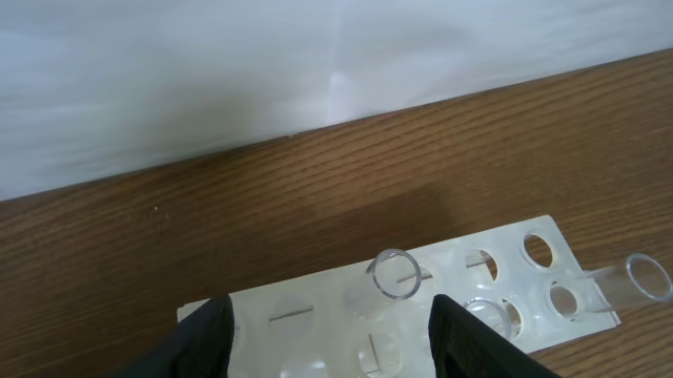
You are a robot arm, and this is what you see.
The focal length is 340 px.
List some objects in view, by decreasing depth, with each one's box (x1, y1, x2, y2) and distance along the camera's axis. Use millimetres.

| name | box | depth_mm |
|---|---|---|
| clear plastic tube | [464, 297, 512, 339] | 147 |
| clear plastic tube | [346, 249, 422, 317] | 144 |
| white tube rack | [229, 216, 619, 378] | 139 |

